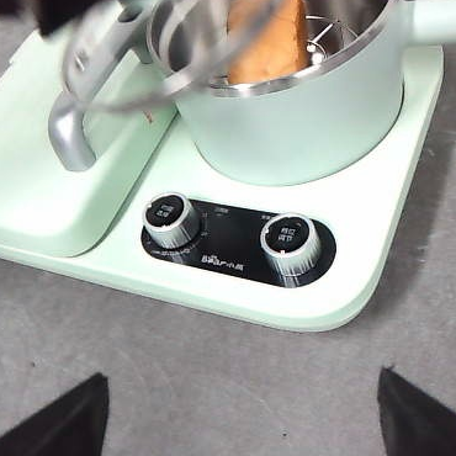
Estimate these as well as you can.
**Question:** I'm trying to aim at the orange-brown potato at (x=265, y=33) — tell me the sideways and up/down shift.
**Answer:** 1.5 cm right, 7.6 cm up

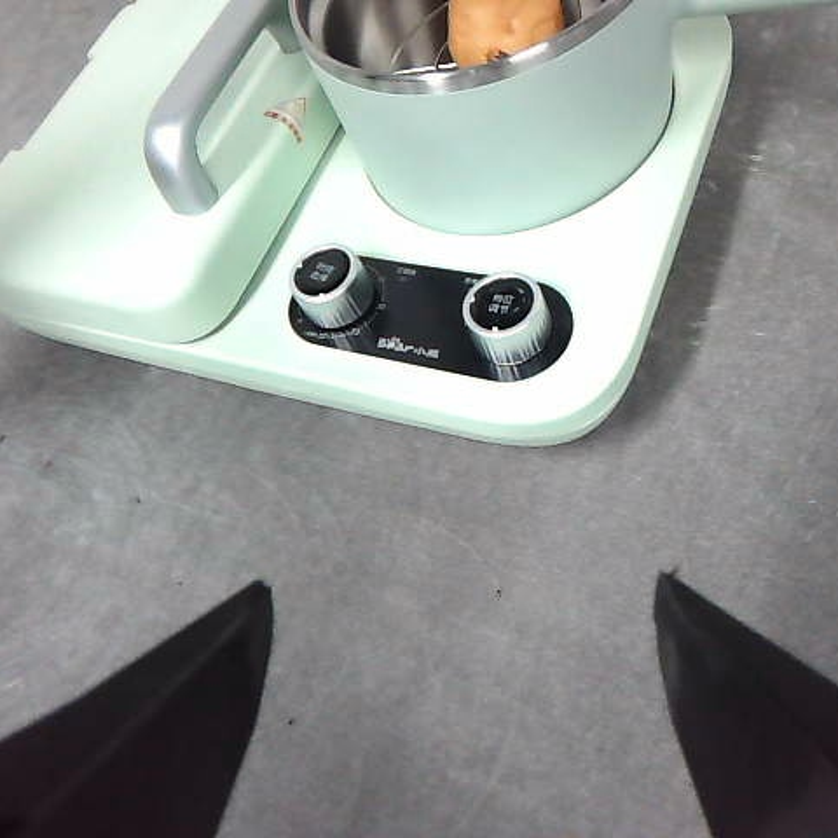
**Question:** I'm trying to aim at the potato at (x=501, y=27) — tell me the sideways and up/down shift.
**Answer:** 1.7 cm right, 10.4 cm up

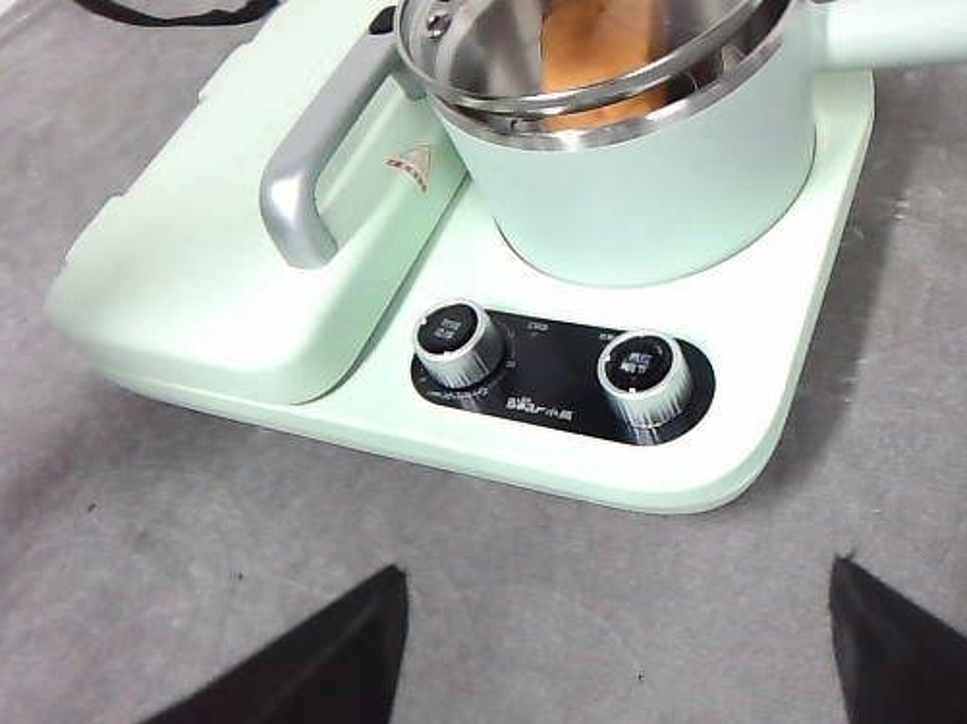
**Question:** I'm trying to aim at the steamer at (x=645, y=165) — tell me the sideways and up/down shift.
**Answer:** 1.1 cm right, 3.2 cm up

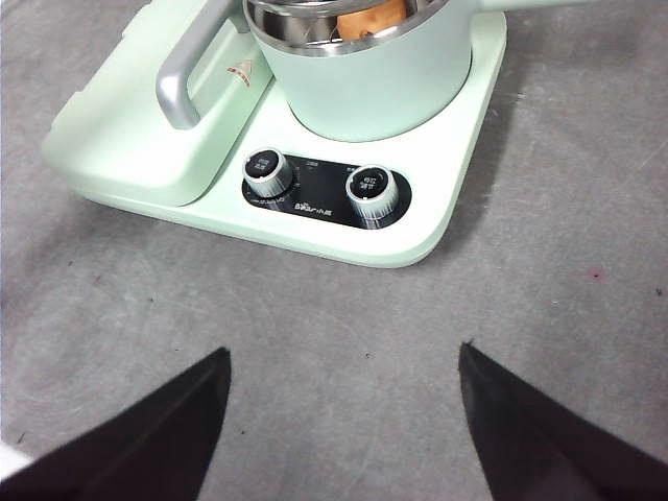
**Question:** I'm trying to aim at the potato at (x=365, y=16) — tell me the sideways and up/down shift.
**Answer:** 1.3 cm right, 10.0 cm up

